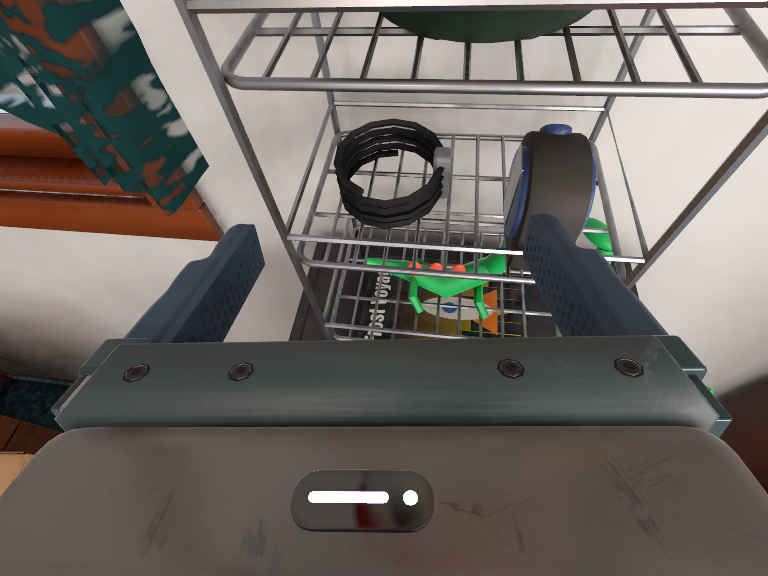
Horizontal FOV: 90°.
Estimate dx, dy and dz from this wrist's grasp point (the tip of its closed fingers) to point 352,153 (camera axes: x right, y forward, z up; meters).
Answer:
(-0.026, 0.124, 0.080)

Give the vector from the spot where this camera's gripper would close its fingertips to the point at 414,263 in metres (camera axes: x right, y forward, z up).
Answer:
(0.017, 0.092, -0.004)

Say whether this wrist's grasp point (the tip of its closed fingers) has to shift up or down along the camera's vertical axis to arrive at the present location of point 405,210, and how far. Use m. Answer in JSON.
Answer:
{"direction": "up", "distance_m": 0.030}

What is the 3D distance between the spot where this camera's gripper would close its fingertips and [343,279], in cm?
23.9

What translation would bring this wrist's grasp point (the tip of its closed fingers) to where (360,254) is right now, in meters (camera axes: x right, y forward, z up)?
(-0.032, 0.318, 0.022)

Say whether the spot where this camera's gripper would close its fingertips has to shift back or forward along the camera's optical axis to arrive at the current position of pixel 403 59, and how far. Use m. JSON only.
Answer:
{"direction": "forward", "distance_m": 0.156}

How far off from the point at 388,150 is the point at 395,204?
83 mm

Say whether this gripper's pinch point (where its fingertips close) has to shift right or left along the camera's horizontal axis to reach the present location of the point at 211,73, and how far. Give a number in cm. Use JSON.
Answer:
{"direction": "left", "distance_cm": 7.1}

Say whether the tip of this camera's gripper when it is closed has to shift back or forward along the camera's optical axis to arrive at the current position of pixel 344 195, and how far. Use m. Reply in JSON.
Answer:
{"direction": "forward", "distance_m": 0.100}

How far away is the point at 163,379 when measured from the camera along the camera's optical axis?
0.073 m

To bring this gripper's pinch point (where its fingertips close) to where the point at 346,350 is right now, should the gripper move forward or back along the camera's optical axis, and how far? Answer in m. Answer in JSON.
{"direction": "back", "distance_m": 0.086}

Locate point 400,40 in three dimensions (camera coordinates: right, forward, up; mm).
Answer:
(13, 306, 196)

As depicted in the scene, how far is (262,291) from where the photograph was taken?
69.2 centimetres

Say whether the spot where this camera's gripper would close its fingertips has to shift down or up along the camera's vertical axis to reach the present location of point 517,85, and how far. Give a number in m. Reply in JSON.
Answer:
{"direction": "up", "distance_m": 0.054}

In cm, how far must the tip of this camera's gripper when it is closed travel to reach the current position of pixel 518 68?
8.1

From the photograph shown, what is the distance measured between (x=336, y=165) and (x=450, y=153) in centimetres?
7.6

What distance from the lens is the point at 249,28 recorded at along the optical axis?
0.178m

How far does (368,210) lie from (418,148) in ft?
0.262

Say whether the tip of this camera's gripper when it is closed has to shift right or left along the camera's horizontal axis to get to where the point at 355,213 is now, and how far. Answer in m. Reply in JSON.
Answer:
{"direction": "left", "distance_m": 0.023}

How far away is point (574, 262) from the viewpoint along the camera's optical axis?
121 mm
